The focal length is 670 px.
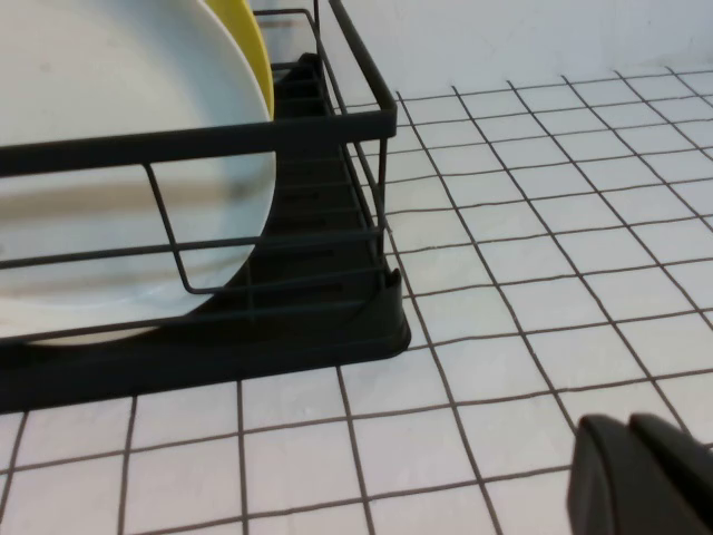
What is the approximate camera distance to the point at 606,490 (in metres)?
0.09

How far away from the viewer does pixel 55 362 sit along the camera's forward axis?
13.48 inches

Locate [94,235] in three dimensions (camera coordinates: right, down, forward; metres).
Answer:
(-0.127, -0.020, 0.338)

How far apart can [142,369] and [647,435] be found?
0.945 feet

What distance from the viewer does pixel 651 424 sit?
0.355ft

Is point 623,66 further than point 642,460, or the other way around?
point 623,66

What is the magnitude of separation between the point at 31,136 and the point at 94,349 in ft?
0.36

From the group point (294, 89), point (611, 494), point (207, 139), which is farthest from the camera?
point (294, 89)

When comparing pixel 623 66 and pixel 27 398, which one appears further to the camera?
pixel 623 66

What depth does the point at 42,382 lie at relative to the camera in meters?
0.34

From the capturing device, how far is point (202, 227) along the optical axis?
1.146 feet

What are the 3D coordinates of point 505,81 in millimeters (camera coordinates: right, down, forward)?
(151, -185, 647)

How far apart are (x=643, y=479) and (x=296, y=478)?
0.24m

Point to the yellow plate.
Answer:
(247, 44)

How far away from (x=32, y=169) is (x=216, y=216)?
0.10 m

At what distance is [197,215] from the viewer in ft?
1.14

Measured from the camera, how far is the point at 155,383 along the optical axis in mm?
353

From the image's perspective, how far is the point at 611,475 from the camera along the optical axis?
0.09m
